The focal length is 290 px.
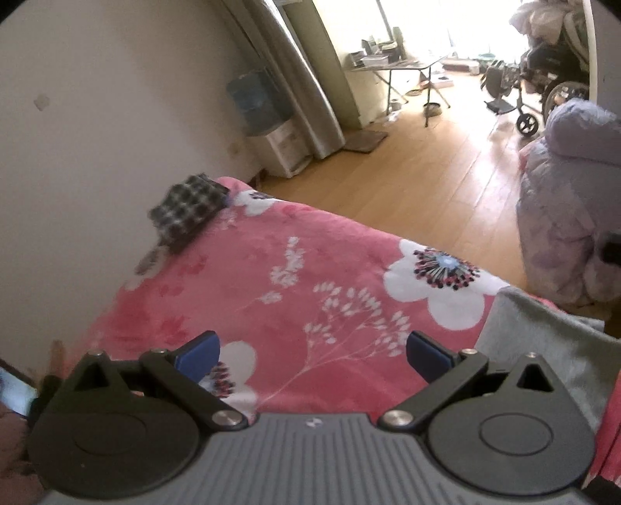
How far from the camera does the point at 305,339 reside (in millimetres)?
510

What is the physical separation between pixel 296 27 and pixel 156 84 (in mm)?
978

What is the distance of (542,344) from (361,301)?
0.313 m

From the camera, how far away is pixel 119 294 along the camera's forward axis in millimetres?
900

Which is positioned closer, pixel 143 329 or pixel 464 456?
pixel 464 456

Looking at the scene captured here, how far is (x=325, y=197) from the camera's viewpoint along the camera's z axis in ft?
5.409

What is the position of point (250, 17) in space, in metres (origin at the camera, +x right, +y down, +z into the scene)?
(-0.356, -1.418, 1.201)

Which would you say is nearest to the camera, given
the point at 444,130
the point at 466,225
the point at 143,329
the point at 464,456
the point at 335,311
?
the point at 464,456

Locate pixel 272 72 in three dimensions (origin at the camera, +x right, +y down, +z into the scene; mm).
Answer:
(-234, -1141, 1456)

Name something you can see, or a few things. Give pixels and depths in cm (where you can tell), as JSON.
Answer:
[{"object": "grey garment", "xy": [543, 350]}, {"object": "pink flowered blanket", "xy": [295, 280], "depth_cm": 60.6}]

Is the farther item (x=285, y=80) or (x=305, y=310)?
(x=285, y=80)

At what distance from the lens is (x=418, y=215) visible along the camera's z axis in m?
1.291

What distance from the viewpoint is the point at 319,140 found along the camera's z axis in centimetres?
178.5

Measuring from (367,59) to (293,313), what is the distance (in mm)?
1750

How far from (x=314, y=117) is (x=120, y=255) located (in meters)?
1.462

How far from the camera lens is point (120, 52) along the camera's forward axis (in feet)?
3.348

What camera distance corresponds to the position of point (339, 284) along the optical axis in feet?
1.814

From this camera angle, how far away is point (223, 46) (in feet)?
4.516
